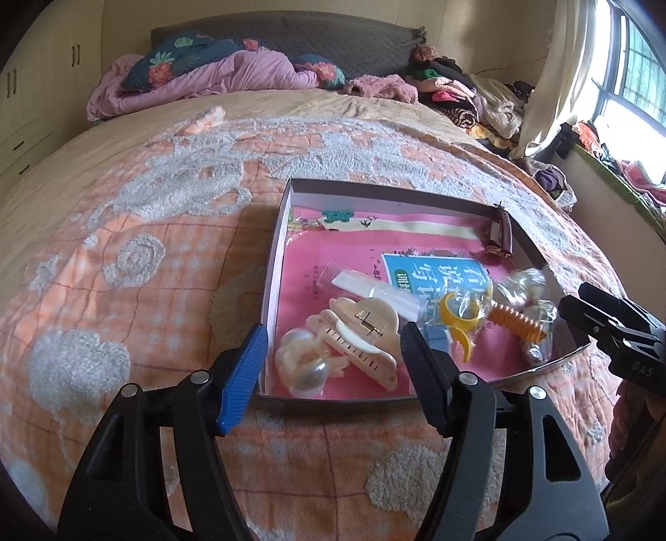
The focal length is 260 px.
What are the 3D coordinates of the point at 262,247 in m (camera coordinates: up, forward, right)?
(0.017, 0.237, -0.066)

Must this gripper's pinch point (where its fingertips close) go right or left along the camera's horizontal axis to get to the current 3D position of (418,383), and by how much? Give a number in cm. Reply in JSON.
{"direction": "right", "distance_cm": 3.2}

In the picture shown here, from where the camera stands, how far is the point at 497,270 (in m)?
0.259

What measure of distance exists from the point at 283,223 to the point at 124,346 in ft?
0.579

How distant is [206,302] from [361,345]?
0.416 feet

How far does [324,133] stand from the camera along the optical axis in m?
0.523

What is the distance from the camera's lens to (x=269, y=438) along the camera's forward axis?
0.396 ft

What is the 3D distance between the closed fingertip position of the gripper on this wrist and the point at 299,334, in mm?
27

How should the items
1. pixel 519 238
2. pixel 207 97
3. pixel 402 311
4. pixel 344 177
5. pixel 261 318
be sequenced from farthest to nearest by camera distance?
1. pixel 207 97
2. pixel 344 177
3. pixel 519 238
4. pixel 402 311
5. pixel 261 318

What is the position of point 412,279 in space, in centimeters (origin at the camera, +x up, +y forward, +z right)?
(-1.3, 22.7, 7.3)

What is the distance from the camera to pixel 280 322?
0.602 feet

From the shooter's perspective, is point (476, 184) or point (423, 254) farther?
point (476, 184)

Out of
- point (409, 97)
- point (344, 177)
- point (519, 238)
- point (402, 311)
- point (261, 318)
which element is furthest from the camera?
point (409, 97)

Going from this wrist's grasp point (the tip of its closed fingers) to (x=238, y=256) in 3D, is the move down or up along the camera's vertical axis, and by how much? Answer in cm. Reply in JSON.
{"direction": "up", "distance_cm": 4.3}

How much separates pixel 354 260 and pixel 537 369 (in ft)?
0.615

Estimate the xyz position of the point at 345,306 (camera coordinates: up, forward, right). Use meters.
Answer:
(-0.026, 0.162, 0.008)

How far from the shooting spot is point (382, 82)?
1157 millimetres

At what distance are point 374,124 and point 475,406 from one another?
0.741 meters

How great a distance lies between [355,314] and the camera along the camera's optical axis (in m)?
0.156

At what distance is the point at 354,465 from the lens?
0.117m

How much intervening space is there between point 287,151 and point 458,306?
37.2cm

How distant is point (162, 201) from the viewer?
0.891 feet

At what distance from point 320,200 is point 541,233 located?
418mm

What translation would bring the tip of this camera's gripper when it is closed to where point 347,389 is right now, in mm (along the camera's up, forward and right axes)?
(-45, 22, 10)

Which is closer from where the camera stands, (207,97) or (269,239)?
(269,239)

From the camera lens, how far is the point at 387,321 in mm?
153

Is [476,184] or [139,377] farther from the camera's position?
[476,184]
